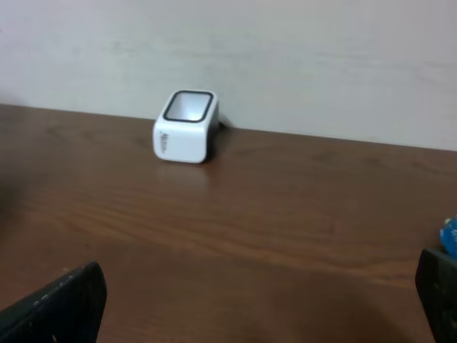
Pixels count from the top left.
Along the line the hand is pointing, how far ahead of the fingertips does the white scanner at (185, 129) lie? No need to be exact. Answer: ~38 cm.
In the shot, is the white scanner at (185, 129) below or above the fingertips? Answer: Above.
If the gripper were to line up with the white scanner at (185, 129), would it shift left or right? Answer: Left.
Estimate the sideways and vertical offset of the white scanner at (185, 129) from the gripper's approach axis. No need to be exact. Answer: Left by 11 cm; down by 7 cm.
